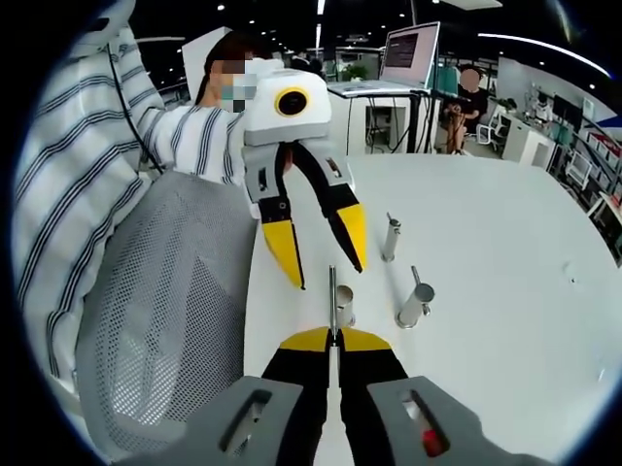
| the spot at pixel (458, 377) observed depth | 14.5 centimetres. |
| farther of the bare pin at (345, 307) and the spot at pixel (309, 284) | The spot at pixel (309, 284). |
| farther object (the spot at pixel (297, 83) | the spot at pixel (350, 95)) | The spot at pixel (350, 95). |
| shallower of the spot at pixel (393, 139) and the spot at pixel (225, 220) | The spot at pixel (225, 220). |
| the spot at pixel (172, 159) camera depth | 22.5 centimetres. |
| range the bare pin at (345, 307) to the spot at pixel (172, 159) | 30.2 centimetres. |
